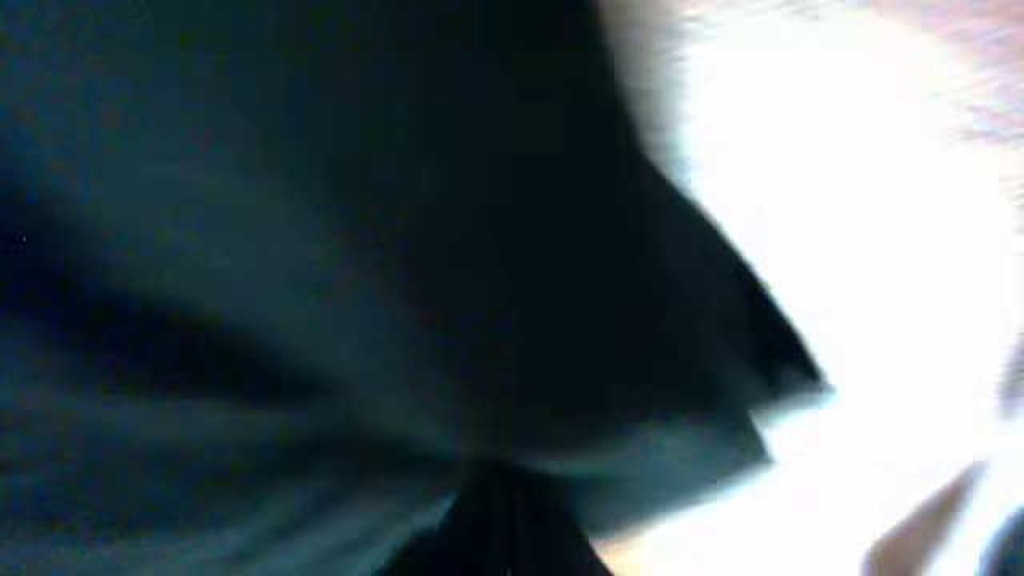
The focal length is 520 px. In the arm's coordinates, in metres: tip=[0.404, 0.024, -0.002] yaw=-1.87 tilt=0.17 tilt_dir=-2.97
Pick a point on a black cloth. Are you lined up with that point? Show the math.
Black cloth: at (322, 240)
Going straight down, the gripper lands at: (504, 454)
Gap right in the picture: about -0.025 m
Gap up in the picture: about 0.048 m
Picture right, in the arm's axes = (cos(yaw), sin(yaw)) = (cos(-1.87), sin(-1.87)) = (-0.295, -0.956)
Picture up, in the arm's axes = (-sin(yaw), cos(yaw)) = (0.956, -0.295)
Move = gap right * picture right + gap up * picture up = -0.025 * (-0.295, -0.956) + 0.048 * (0.956, -0.295) = (0.053, 0.010) m
New position = tip + move = (0.404, 0.024) + (0.053, 0.010) = (0.457, 0.034) m
Length of the move = sqrt(0.053^2 + 0.010^2) = 0.054 m
Lined up (within 0.02 m)? 0.054 >= 0.02, so no
